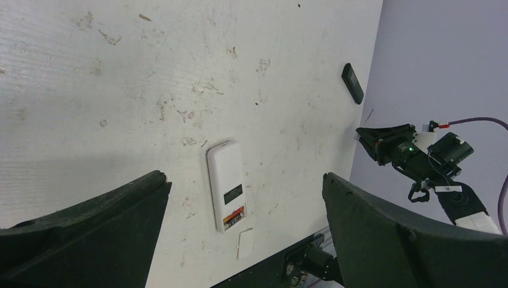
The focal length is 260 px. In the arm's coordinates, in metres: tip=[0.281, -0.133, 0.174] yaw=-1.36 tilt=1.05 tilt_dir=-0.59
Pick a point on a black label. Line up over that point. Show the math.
Black label: pixel (235, 192)
Where the gripper would land: (115, 138)
Gap right in the picture ≈ 0.150 m
Gap up in the picture ≈ -0.101 m
Picture right, in the arm's axes = (cos(yaw), sin(yaw)) = (cos(-1.36), sin(-1.36)) = (0.209, -0.978)
Picture up, in the arm's axes = (-sin(yaw), cos(yaw)) = (0.978, 0.209)
Move = gap right × picture right + gap up × picture up = 0.150 × (0.209, -0.978) + (-0.101) × (0.978, 0.209) = (-0.067, -0.168) m
Target = tip + move = (0.281, -0.133) + (-0.067, -0.168) = (0.214, -0.301) m
Length of the move = √((-0.067)² + (-0.168)²) = 0.181 m
Lined up already (within 0.02 m)? 0.181 ≥ 0.02, so no
